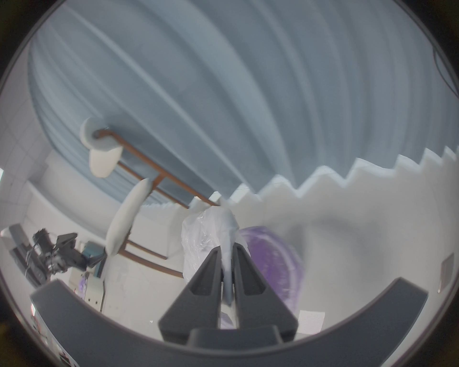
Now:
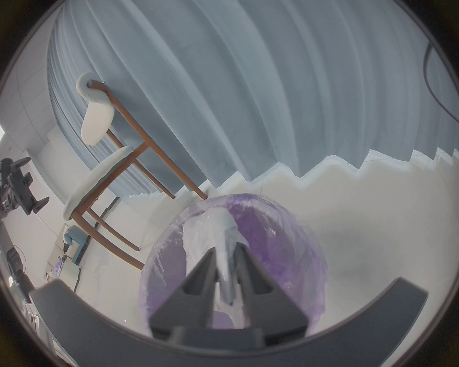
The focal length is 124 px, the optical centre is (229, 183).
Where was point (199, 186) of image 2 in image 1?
[209, 198]
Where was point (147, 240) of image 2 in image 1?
[173, 248]
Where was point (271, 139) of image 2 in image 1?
[269, 158]
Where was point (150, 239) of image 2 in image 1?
[175, 248]
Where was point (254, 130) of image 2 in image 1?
[255, 155]
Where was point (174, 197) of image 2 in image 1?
[188, 207]
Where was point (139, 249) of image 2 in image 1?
[166, 257]
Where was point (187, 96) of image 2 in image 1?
[190, 129]
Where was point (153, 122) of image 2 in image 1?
[161, 151]
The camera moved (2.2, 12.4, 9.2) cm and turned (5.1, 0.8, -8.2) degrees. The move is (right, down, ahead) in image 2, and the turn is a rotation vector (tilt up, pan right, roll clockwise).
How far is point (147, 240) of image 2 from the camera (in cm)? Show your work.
Match in image 1: (173, 248)
Lens distortion: too large to triangulate
Depth ≈ 64.1 cm
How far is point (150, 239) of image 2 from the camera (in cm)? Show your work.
Match in image 1: (175, 248)
Lens distortion: too large to triangulate
Depth ≈ 63.1 cm
